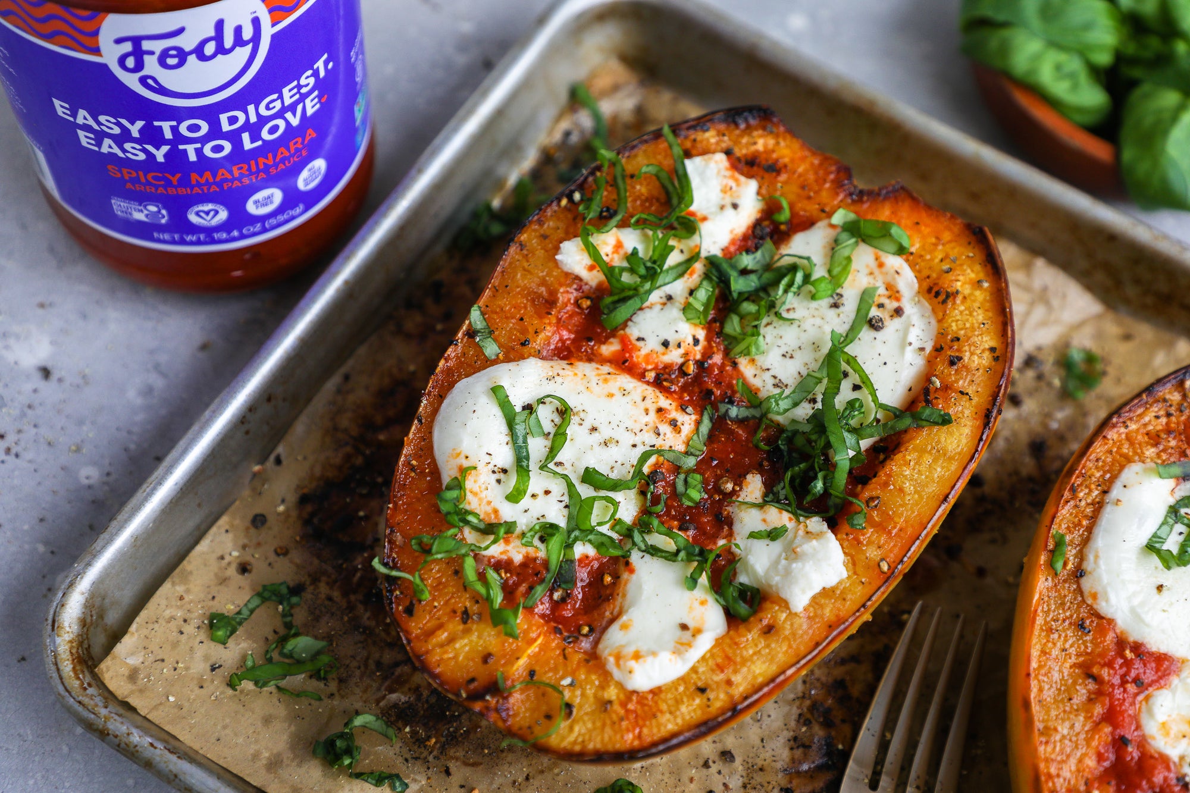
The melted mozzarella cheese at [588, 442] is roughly 0.045m across.
